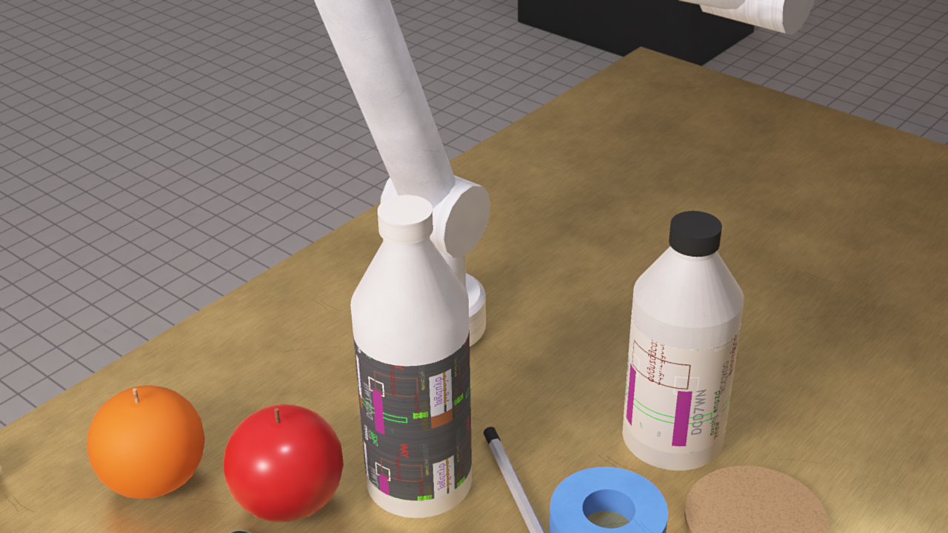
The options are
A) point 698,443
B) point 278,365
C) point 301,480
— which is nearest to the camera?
point 301,480

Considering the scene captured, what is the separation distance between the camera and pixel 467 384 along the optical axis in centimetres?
72.8

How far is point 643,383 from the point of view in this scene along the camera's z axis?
0.764m

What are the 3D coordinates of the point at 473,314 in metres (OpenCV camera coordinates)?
(0.000, 0.035, 0.877)

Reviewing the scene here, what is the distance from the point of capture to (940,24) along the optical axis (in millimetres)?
2891

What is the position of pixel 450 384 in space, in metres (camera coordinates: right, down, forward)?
(-0.014, 0.068, 0.708)

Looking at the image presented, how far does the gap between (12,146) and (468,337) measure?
2004 mm

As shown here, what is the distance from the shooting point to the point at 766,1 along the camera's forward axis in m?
0.731

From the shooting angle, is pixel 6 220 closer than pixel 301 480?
No

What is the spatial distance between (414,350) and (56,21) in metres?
2.568

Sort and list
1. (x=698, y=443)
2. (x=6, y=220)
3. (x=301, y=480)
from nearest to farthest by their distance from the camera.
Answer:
(x=301, y=480) < (x=698, y=443) < (x=6, y=220)

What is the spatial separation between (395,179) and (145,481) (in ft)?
0.812

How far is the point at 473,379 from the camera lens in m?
0.866

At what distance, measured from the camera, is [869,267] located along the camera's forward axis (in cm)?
97.1

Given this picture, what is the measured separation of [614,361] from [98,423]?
1.172 feet

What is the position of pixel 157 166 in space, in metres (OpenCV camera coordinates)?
(-0.620, -0.195, 2.394)

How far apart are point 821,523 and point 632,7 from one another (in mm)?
2076

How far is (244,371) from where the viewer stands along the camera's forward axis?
0.876m

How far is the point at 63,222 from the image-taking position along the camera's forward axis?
2.234m

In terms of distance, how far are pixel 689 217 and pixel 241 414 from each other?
1.100ft

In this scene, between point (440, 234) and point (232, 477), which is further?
point (440, 234)

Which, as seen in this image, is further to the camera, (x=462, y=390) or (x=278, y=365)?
(x=278, y=365)

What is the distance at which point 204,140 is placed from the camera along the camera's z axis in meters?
2.478
